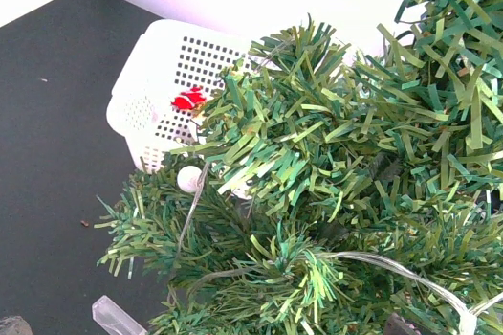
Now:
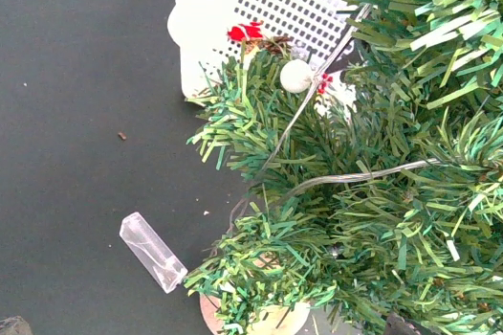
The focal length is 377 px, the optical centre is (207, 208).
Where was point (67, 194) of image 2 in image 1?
[39, 290]
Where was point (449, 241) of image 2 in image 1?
[303, 322]
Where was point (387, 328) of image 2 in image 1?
on the gripper
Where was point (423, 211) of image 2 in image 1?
[273, 303]
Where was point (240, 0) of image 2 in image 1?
[177, 73]
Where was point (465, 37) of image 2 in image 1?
[259, 175]
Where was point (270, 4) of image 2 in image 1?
[204, 71]
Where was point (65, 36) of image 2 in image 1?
[21, 140]
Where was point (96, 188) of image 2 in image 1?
[66, 277]
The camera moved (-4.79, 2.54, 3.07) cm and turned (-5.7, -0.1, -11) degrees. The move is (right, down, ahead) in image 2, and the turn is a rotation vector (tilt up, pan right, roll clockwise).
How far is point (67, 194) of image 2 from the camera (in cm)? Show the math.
In image 1: (39, 290)
Lens distortion: small
With the camera's turn undone = (39, 290) rotated by (5.7, 0.1, 11) degrees = (33, 219)
Shift in x = 33 - 67 = -34 px
Pixels from centre = 33 - 207 = -174 px
Depth = (focal length * move right - pixels from centre * move ahead) / shift = (377 * (-4.79) - (-174) * 3.07) / (-34) = (-1805.83 - (-534.18)) / (-34) = -1271.65 / (-34) = 37.4 cm
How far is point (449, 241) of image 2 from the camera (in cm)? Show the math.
In image 1: (303, 322)
Lens distortion: small
With the camera's turn undone = (303, 322) rotated by (5.7, 0.1, 11) degrees = (282, 298)
Shift in x = 282 - 449 = -167 px
Pixels from centre = 282 - 207 = 75 px
Depth = (focal length * move right - pixels from centre * move ahead) / shift = (377 * (-4.79) - 75 * 3.07) / (-167) = (-1805.83 - 230.25) / (-167) = -2036.08 / (-167) = 12.2 cm
